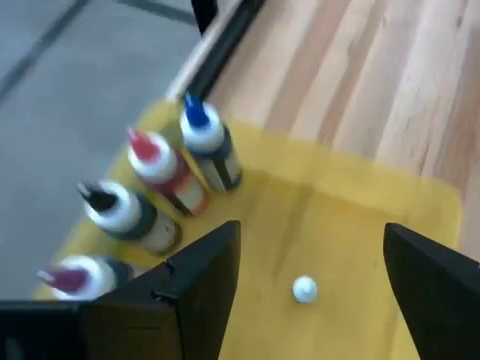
depth from camera for the yellow tray @ (368, 204)

29.9cm

Work out how far left or right the yellow tray @ (368, 204) is from the claw.

6.2cm right

